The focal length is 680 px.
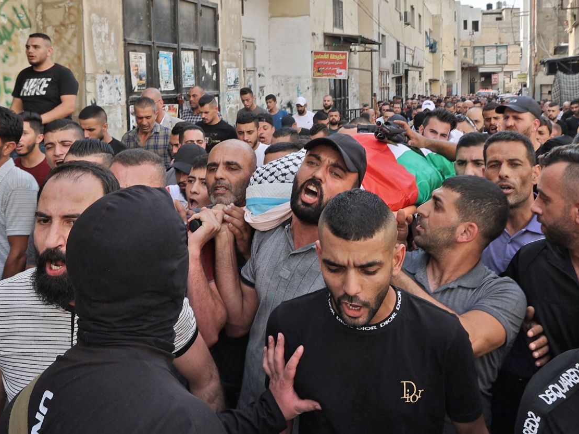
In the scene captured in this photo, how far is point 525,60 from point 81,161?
62.8 m

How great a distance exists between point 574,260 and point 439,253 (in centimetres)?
61

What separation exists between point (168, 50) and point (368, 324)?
35.4 feet

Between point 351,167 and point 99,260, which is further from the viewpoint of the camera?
point 351,167

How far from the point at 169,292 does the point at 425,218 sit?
1850 mm

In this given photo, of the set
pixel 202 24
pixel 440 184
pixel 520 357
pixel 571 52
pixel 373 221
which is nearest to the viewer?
pixel 373 221

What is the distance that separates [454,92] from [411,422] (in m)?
70.7

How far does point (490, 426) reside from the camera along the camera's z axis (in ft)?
10.1

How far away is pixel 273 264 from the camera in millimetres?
3209

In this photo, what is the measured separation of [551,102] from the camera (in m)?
16.2

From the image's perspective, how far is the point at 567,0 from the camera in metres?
36.0

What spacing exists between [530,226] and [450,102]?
2488 centimetres

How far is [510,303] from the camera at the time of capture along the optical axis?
2937 mm

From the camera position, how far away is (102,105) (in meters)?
9.77

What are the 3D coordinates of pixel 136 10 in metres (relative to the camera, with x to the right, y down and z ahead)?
(-2.49, -3.37, 11.20)

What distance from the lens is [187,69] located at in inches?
522

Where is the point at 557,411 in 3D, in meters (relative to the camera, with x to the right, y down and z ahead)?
(0.92, 0.67, 2.31)

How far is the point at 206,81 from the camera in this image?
14.1 metres

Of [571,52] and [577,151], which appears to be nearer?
[577,151]

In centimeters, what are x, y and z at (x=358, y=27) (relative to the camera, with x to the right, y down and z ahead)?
(304, -833, 2985)

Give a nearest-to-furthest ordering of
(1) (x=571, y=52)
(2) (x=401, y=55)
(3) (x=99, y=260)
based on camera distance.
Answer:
(3) (x=99, y=260) → (1) (x=571, y=52) → (2) (x=401, y=55)

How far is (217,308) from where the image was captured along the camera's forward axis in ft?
10.5

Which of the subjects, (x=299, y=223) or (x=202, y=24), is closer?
(x=299, y=223)
